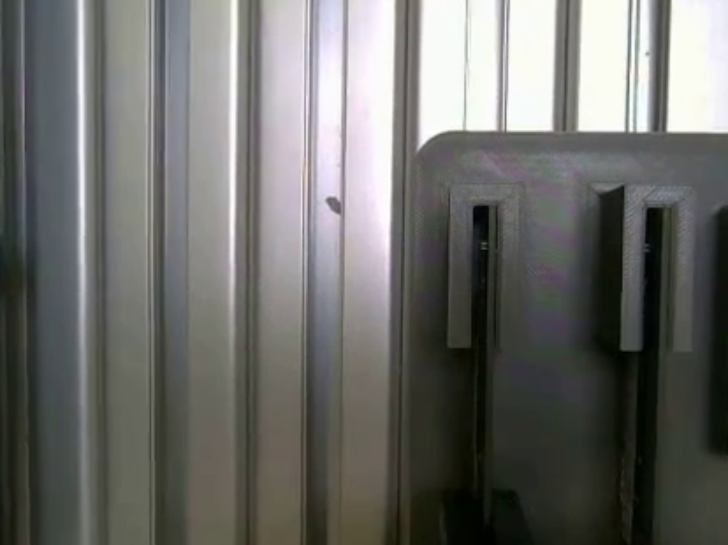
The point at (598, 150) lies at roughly 161 millimetres from the camera.
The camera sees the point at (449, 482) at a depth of 168 millimetres.
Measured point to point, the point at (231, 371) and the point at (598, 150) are 108 millimetres apart.
